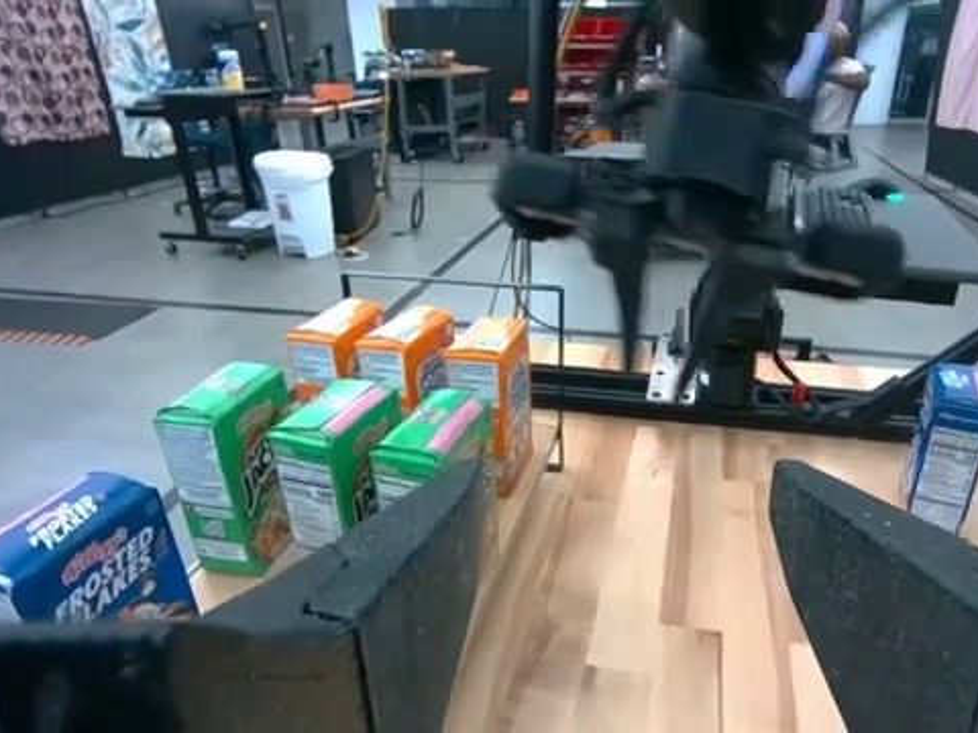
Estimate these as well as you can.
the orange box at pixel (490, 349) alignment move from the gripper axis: 6.8 centimeters left, 8.8 centimeters down
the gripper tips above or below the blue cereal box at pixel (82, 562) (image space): above
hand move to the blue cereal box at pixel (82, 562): 22.8 centimeters left, 12.4 centimeters down, 14.7 centimeters forward
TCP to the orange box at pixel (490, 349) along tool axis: 34.7 centimeters
